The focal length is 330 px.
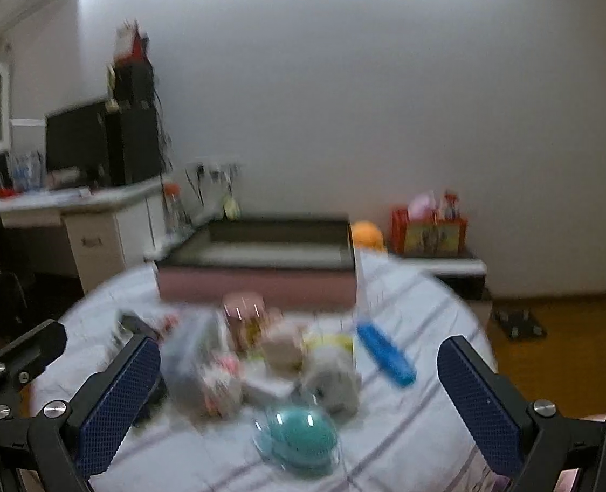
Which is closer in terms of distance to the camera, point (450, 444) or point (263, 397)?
point (450, 444)

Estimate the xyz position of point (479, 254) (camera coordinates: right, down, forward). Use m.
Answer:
(0.937, 0.047, 1.596)

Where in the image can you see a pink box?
(257, 261)

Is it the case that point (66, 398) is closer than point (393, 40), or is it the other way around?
point (66, 398)

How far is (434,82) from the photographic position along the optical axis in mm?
1338

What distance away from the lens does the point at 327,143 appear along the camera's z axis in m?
1.490

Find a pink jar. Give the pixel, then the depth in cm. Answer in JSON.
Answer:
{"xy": [244, 314], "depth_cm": 33.3}

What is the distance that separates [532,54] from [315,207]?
57.25 inches

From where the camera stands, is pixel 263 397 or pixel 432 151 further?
pixel 432 151

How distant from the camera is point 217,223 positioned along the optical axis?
0.650 metres

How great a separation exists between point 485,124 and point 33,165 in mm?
2724

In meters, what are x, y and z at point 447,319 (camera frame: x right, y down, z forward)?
(0.182, 0.093, 0.384)

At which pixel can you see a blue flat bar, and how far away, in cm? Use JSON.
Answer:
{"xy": [384, 352], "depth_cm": 31.7}

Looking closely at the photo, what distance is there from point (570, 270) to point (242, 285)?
2066mm

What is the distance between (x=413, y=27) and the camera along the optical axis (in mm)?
1254

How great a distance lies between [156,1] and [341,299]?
182.9 centimetres

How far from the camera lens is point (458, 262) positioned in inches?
51.42

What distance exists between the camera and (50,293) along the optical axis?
72.09 inches

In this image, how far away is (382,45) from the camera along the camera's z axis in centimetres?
130.6

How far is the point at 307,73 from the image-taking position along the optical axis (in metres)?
1.386

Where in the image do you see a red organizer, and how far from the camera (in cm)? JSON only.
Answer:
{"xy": [430, 234], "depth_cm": 137.4}
